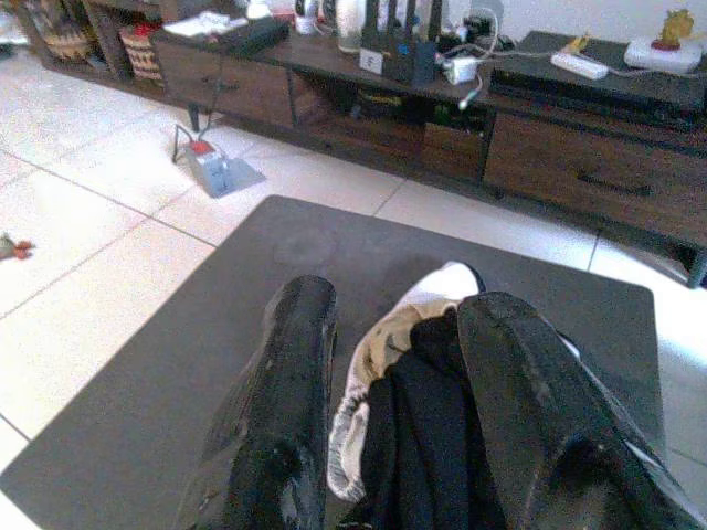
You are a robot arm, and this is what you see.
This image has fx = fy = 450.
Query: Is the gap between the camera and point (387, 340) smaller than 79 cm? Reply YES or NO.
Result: YES
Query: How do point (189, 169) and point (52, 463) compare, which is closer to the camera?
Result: point (52, 463)
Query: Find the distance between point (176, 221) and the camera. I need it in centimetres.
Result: ~127.2 cm
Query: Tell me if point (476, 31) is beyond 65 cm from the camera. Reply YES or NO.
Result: YES
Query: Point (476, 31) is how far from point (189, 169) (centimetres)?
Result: ~95.5 cm
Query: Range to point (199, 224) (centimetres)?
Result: ~126.2 cm
